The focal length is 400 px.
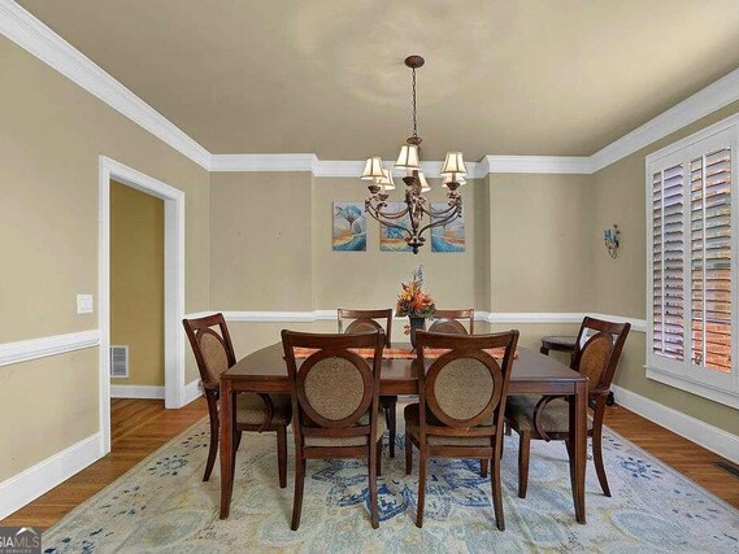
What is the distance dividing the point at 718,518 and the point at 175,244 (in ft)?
14.5

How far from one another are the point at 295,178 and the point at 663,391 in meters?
4.09

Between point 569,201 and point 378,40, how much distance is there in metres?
3.14

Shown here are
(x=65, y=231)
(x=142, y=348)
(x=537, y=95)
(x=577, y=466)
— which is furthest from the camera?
(x=142, y=348)

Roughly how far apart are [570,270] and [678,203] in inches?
55.4

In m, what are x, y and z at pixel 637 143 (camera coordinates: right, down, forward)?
(2.52, -1.26, 3.73)

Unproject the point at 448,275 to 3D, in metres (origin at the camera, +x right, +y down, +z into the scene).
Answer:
(0.93, -0.02, 4.69)

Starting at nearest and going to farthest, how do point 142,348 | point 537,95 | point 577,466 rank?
point 577,466
point 537,95
point 142,348

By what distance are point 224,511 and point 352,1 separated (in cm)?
271

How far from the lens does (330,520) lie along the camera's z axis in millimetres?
2059

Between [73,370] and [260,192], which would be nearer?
[73,370]

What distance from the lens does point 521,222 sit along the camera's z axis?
4.50 m

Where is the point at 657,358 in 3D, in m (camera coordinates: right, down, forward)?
(2.49, 0.71, 3.42)

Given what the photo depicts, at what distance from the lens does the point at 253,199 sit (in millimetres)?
4523

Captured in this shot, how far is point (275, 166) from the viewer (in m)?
4.49

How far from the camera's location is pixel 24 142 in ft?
7.26

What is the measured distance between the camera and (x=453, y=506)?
218 centimetres

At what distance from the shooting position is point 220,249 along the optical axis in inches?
178

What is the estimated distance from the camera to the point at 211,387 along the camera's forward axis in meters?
2.40

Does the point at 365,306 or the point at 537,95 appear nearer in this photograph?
the point at 537,95

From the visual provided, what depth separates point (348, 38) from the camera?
232 cm

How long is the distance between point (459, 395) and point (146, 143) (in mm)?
3169

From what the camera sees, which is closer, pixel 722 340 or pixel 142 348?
pixel 722 340
